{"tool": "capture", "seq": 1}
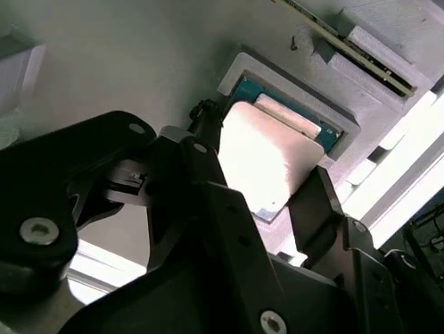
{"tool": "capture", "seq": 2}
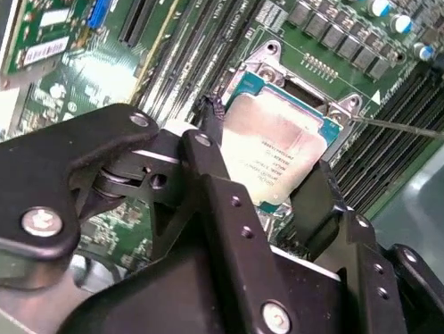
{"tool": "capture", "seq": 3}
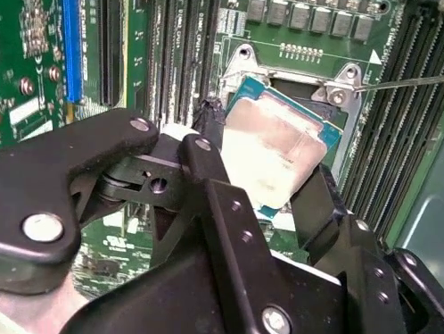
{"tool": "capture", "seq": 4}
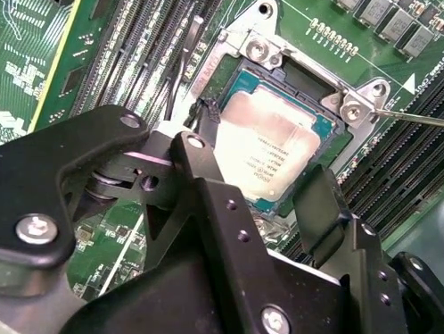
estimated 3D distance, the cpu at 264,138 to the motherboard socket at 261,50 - 3.5 cm.
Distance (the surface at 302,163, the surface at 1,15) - 13.4 cm.
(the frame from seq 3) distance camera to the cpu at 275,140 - 14.4 cm.
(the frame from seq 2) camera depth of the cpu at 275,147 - 14.5 cm.
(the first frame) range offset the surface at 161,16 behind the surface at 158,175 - 2.7 cm.
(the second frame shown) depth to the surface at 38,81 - 20.7 cm.
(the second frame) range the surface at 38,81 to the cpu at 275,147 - 14.7 cm.
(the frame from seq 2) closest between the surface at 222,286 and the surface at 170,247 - The surface at 222,286.
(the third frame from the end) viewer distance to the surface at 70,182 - 8.1 cm.
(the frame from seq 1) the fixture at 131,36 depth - 14.1 cm.
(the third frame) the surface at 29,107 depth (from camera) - 15.2 cm.
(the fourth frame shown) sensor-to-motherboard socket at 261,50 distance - 13.6 cm.
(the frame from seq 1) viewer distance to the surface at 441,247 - 116.5 cm.
